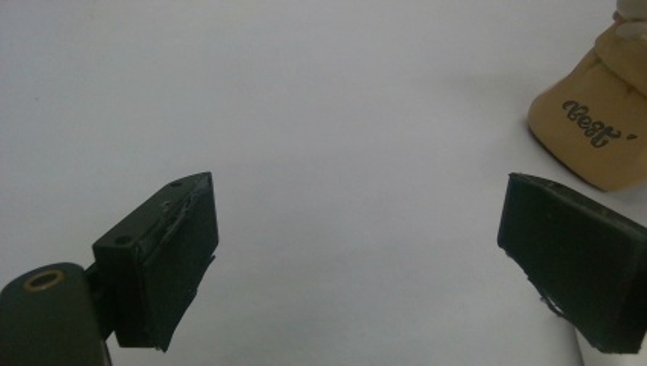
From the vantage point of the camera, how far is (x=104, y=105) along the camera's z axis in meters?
0.20

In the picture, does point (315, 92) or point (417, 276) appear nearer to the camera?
point (417, 276)

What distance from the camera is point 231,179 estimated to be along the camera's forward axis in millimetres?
180

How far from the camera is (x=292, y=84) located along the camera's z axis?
23.4 centimetres

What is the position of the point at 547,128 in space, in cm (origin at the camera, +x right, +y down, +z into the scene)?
(14.2, -3.4, 20.9)

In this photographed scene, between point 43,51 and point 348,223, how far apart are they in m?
0.24

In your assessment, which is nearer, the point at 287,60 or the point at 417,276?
the point at 417,276

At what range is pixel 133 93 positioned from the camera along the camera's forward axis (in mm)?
212

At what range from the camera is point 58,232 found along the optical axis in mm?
152

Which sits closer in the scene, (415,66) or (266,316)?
(266,316)

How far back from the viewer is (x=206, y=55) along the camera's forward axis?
9.65 inches

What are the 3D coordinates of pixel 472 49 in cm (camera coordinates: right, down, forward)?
(13.1, -11.7, 28.9)

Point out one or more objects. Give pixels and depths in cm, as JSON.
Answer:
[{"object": "tan cup", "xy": [592, 138], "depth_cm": 18.5}]

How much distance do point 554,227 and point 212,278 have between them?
128 millimetres

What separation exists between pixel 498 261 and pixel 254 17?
0.865 ft

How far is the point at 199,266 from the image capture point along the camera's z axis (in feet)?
0.28

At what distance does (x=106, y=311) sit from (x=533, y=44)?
374mm

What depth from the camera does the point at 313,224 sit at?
0.17 m
